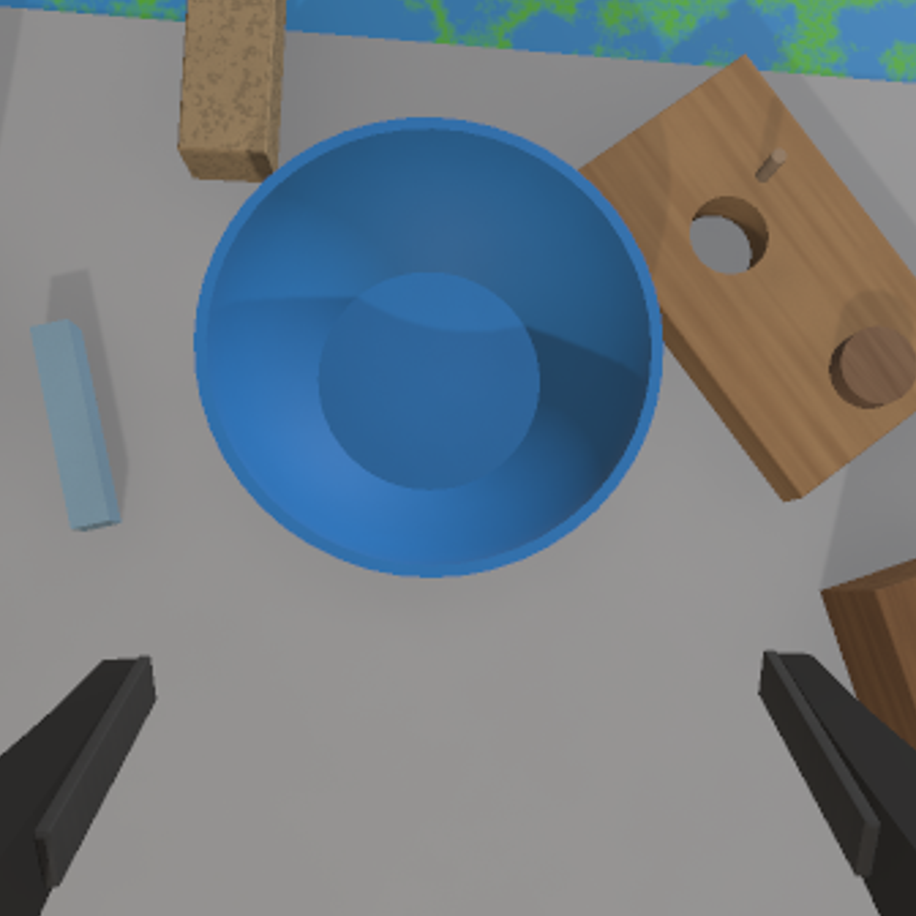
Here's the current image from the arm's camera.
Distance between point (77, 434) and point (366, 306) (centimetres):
11
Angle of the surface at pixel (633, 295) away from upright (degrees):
11
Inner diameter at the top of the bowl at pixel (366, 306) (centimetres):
13
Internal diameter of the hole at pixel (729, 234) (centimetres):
3
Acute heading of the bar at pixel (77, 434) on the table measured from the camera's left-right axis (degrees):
77
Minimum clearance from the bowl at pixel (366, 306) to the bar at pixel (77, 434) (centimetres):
5
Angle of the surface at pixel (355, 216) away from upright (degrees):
33
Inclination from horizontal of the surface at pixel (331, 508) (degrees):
58
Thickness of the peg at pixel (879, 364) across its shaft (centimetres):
3
